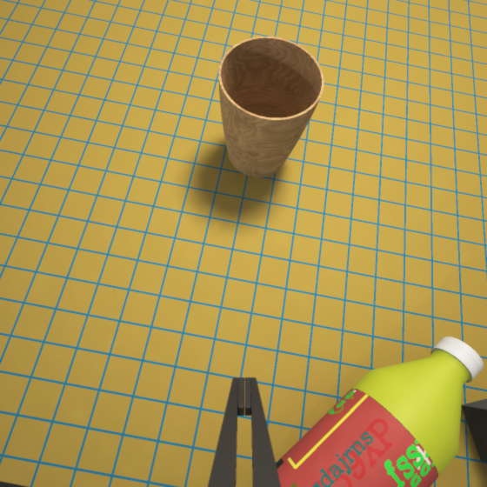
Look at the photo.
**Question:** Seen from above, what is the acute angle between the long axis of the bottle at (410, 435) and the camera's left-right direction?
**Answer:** approximately 39 deg

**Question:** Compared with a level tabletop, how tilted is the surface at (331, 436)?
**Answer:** approximately 59 deg

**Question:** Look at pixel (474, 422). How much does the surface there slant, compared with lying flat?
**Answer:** approximately 90 deg

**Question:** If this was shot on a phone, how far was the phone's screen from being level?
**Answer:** approximately 20 deg

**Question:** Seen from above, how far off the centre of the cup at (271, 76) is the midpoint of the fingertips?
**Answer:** approximately 201 mm

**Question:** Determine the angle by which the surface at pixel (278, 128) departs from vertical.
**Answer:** approximately 2 deg

